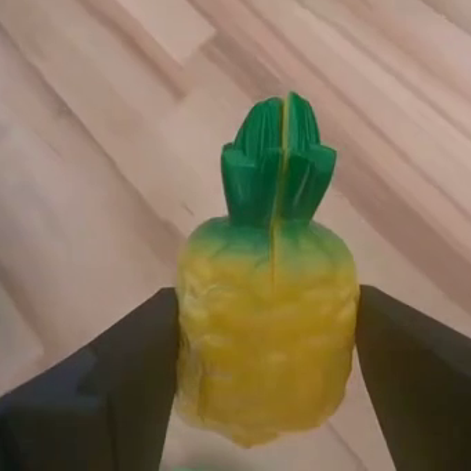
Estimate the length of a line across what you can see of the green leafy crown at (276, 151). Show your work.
Actual size ≈ 2.8 cm
Opposite edges: (269, 99), (286, 220)
Apparent size = √((286 - 269)² + (220 - 99)²) = 122 px
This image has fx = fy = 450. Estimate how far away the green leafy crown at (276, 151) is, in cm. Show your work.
Depth = focal length × actual size / apparent size = 450 × 2.8 / 122 = 10.3 cm
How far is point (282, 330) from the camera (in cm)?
9.4
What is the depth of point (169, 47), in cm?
37.2
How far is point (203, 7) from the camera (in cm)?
37.1
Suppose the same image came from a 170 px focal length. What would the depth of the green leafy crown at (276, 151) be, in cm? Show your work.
Depth = focal length × actual size / apparent size = 170 × 2.8 / 122 = 3.9 cm
